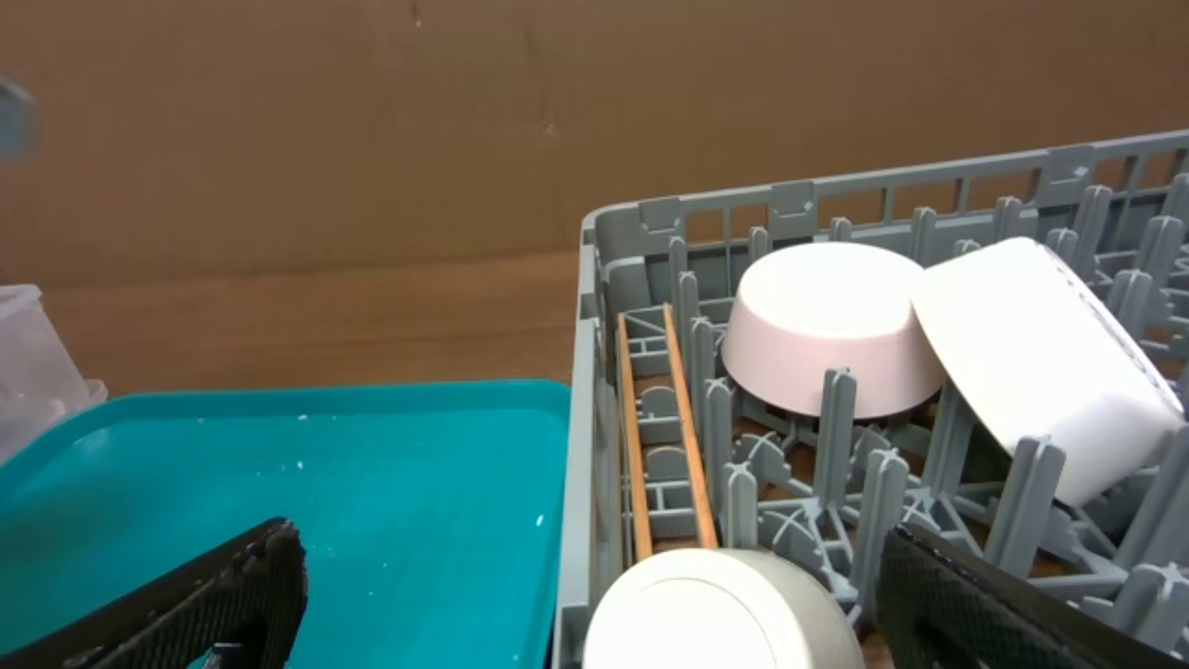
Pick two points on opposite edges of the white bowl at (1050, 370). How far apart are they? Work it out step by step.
Physical size: about 6.5 cm
Edges: (977, 415), (1106, 311)
Apparent size = sqrt((1106 - 977)^2 + (415 - 311)^2) = 166 px
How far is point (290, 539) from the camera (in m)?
0.091
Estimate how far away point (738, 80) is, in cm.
52.5
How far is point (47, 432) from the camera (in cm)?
43.9
